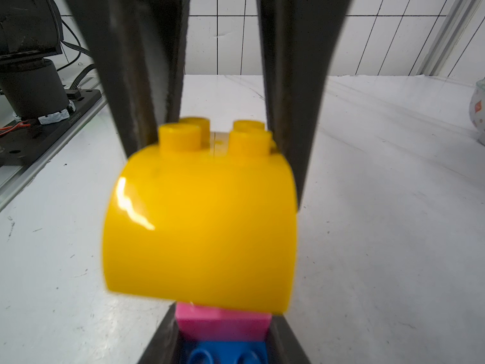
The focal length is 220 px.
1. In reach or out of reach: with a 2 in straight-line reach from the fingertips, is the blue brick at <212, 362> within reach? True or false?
True.
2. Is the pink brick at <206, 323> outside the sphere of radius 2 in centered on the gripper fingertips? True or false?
False.
